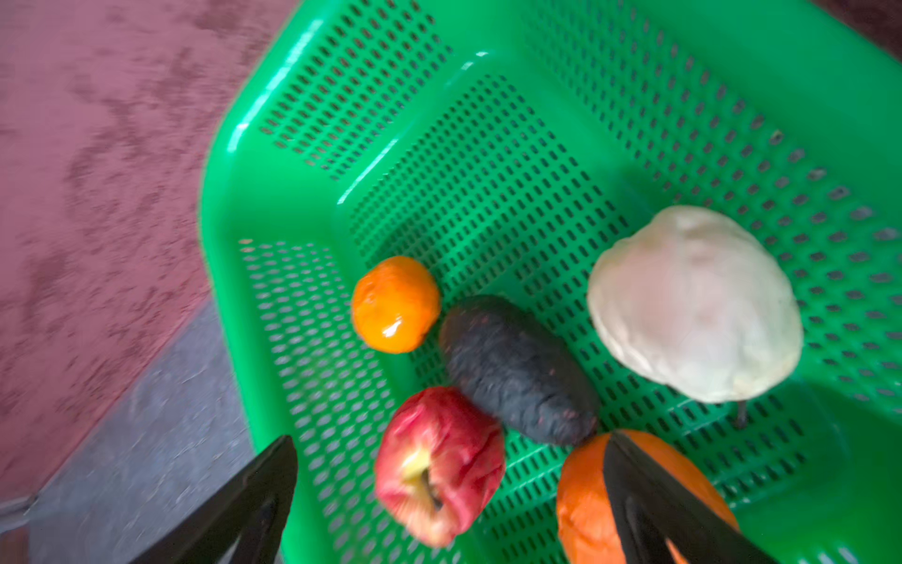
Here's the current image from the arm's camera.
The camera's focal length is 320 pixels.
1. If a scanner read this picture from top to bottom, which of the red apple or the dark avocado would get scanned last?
the red apple
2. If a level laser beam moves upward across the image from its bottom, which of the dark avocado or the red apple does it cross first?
the red apple
